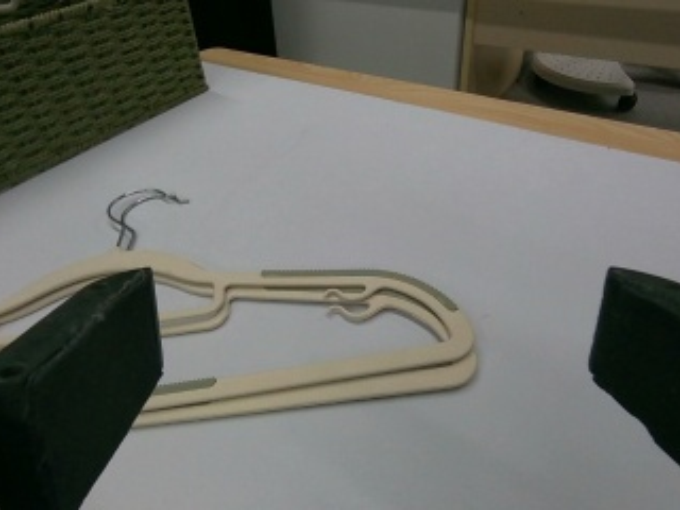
closer one? point 540,440 / the basket wall @ 20,109
1) point 540,440
2) the basket wall @ 20,109
1
closer one? point 385,45 / point 198,147
1) point 385,45
2) point 198,147
2
closer one? point 262,479 / point 557,343
1) point 262,479
2) point 557,343
1
